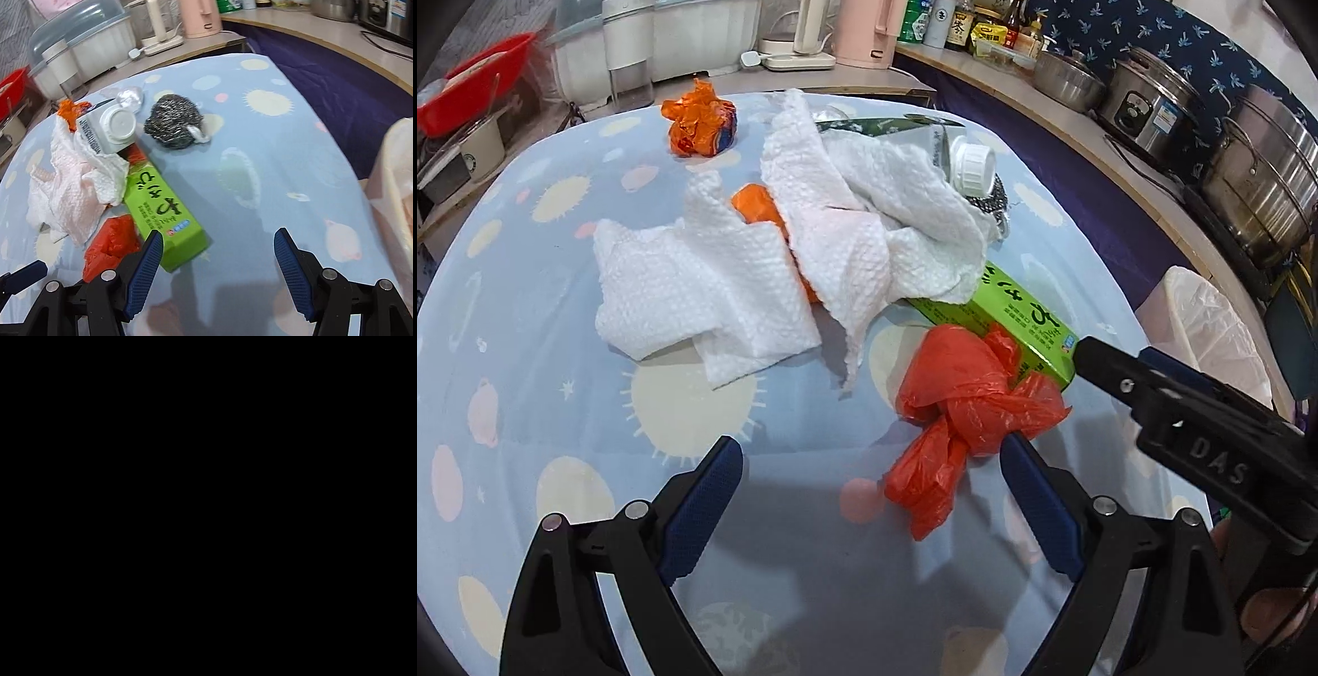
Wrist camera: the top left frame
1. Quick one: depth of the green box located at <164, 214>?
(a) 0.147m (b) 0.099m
a
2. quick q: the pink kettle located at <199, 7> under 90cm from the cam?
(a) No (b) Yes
b
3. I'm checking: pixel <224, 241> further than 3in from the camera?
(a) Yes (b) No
a
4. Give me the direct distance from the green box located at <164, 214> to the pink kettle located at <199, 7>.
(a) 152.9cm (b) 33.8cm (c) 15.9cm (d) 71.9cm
d
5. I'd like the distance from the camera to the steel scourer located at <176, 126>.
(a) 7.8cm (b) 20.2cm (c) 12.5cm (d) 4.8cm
b
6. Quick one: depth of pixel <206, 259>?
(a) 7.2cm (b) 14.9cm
b
